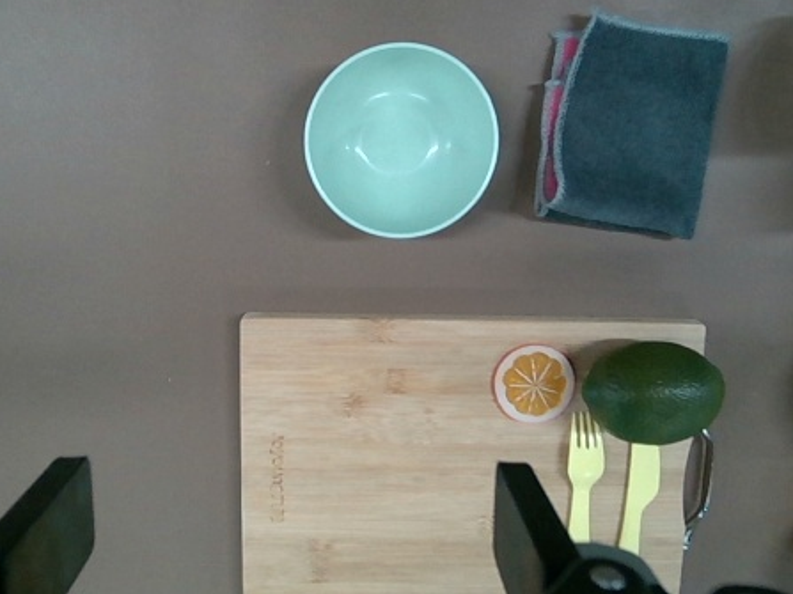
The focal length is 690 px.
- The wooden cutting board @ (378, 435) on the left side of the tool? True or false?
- False.
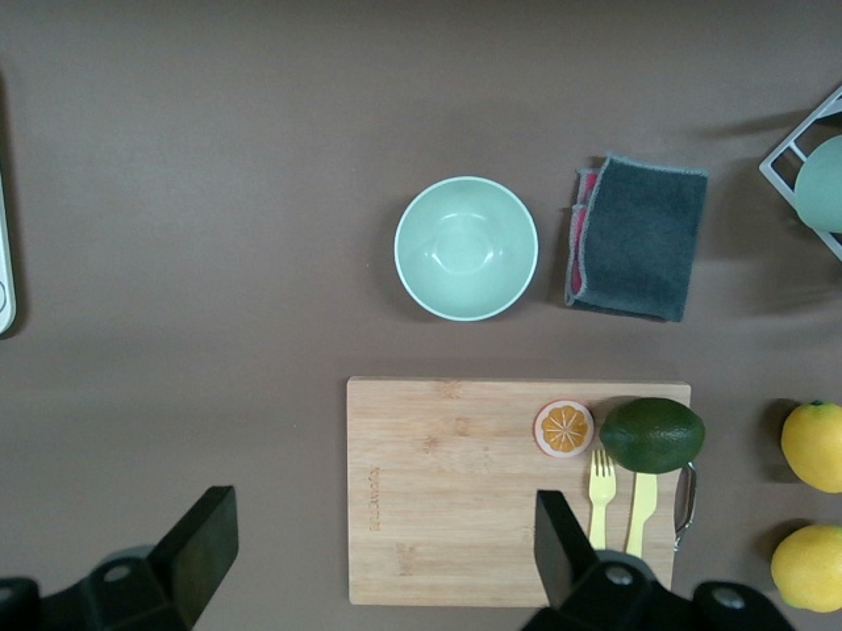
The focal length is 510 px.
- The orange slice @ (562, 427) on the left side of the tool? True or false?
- False.
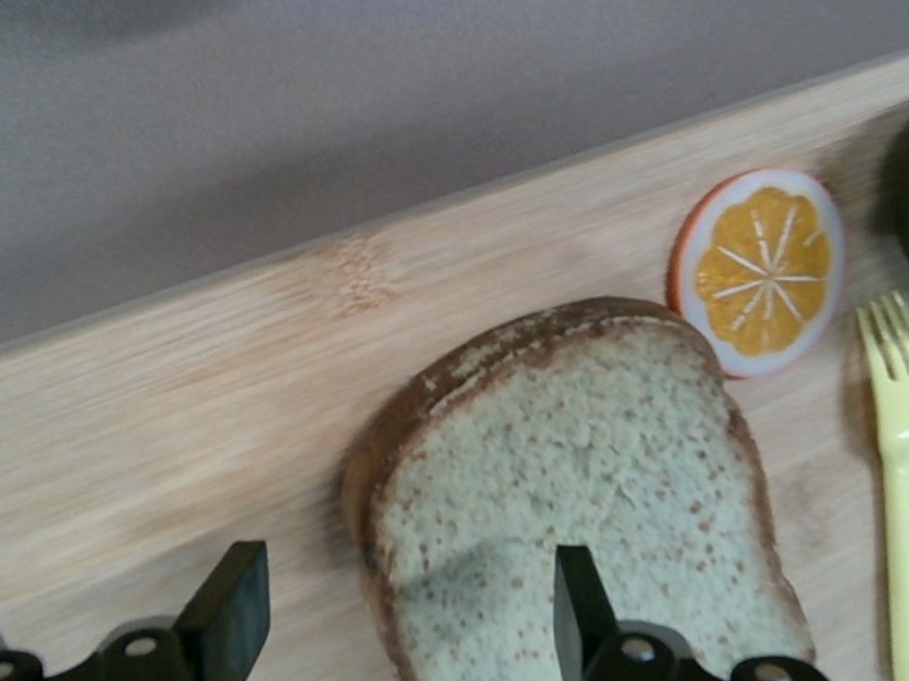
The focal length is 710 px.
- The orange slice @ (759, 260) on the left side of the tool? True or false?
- False.
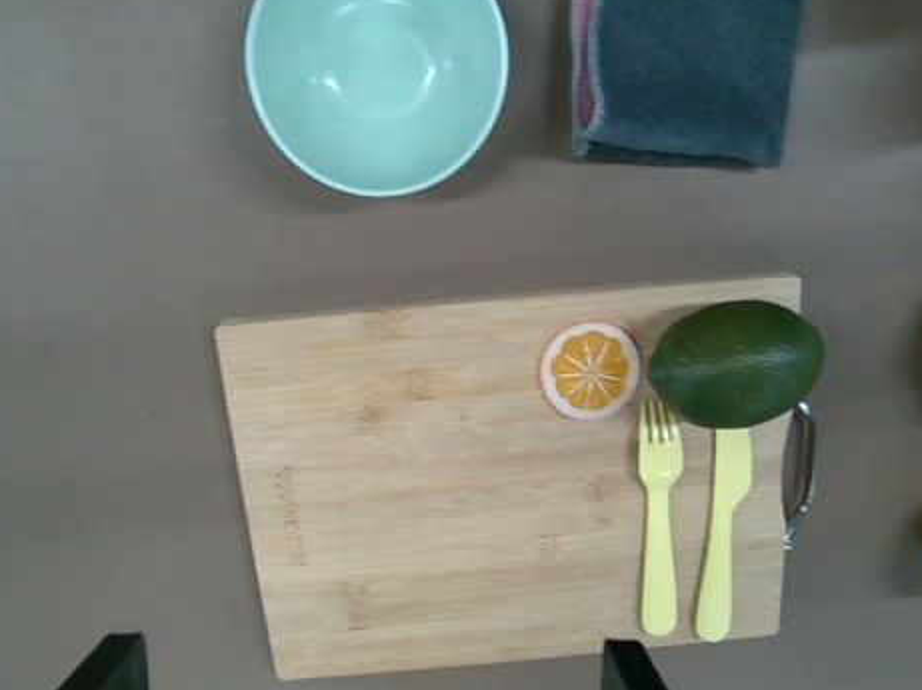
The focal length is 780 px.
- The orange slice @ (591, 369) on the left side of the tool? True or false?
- False.
